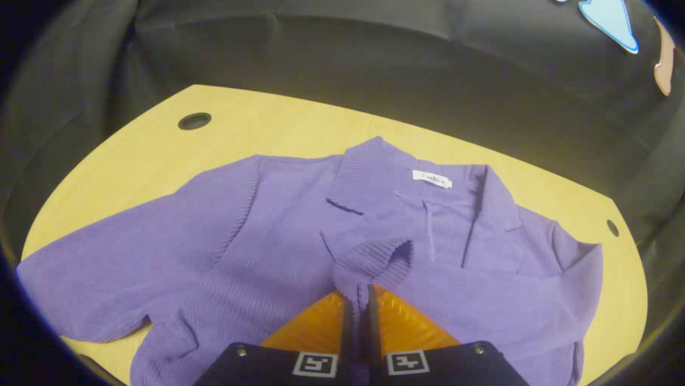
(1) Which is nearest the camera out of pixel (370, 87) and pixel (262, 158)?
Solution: Pixel (262, 158)
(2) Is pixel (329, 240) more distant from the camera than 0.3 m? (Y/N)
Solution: N
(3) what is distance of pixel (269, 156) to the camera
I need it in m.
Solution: Around 0.250 m
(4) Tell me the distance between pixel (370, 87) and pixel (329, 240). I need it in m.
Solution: Around 0.290 m
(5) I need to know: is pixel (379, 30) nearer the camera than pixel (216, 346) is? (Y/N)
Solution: N
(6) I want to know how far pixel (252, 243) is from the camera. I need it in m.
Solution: Around 0.180 m
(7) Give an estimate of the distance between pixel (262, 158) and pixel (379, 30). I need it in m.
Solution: Around 0.269 m
